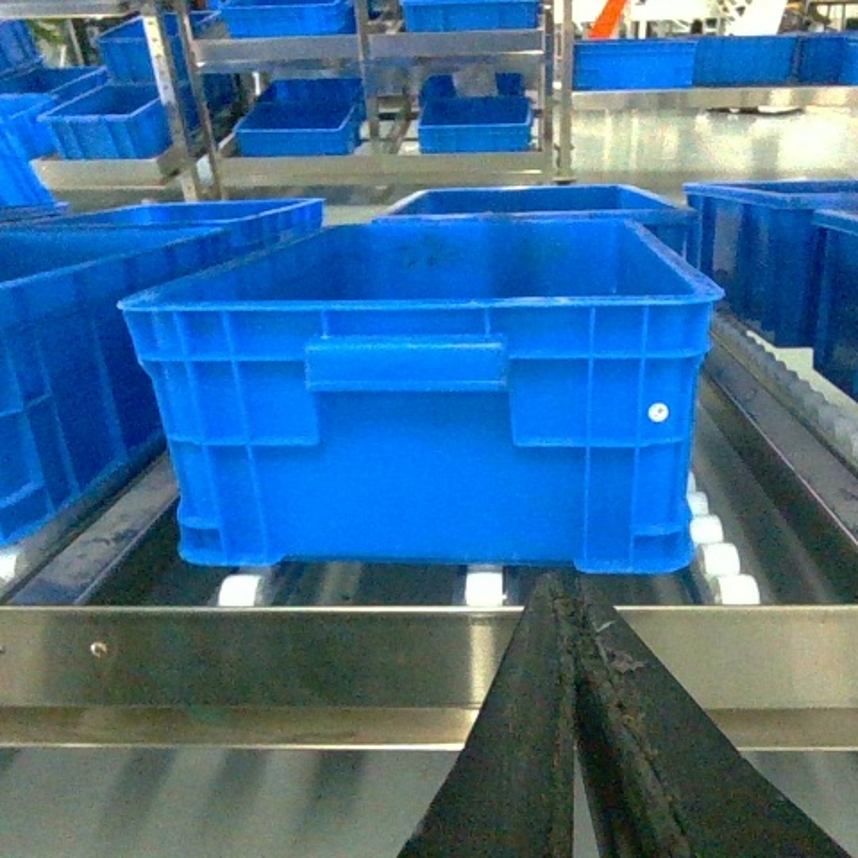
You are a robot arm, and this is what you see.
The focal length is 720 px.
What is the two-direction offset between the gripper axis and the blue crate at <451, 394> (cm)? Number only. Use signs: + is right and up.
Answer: (-3.0, -9.5)
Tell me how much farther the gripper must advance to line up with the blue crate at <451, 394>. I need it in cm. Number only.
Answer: 26.1
